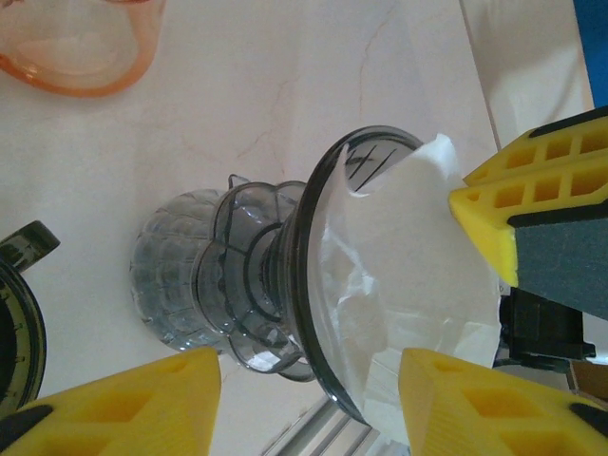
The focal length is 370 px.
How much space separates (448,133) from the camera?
0.51 meters

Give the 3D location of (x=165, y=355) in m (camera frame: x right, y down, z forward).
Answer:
(-0.091, 0.084, 0.244)

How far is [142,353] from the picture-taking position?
234 millimetres

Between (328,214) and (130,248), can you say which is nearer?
(328,214)

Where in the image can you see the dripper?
[284, 276]

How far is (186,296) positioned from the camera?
194 mm

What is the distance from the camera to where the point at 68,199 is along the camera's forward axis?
215 millimetres

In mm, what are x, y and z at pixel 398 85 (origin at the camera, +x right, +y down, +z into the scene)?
(112, -169, 444)

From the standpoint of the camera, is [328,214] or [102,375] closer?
[328,214]

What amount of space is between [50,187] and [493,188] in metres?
0.23

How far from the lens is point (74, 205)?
21.7 centimetres

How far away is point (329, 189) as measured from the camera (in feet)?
0.37

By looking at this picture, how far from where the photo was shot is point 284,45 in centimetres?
33.3

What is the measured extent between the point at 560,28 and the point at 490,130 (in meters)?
0.17

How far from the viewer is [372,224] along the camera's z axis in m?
0.12

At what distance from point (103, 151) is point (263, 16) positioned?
18.6 centimetres

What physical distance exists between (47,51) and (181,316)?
0.17m

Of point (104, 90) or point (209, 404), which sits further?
point (104, 90)
